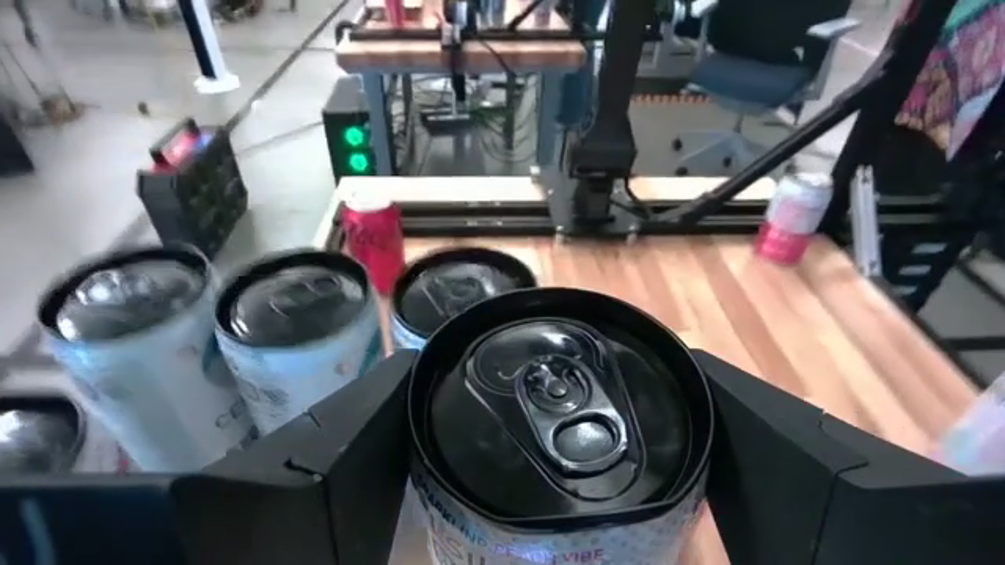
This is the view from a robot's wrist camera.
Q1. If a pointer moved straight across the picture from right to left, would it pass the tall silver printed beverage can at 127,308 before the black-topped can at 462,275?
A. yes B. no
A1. B. no

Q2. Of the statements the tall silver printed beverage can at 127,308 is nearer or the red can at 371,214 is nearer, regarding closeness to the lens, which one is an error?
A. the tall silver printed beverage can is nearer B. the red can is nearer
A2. B. the red can is nearer

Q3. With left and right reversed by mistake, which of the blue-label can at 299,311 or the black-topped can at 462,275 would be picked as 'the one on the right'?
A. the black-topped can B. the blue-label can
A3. B. the blue-label can

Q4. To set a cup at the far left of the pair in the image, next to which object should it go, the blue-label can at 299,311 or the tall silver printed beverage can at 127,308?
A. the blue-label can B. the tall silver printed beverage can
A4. B. the tall silver printed beverage can

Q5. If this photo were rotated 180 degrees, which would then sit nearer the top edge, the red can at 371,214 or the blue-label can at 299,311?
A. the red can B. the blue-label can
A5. B. the blue-label can

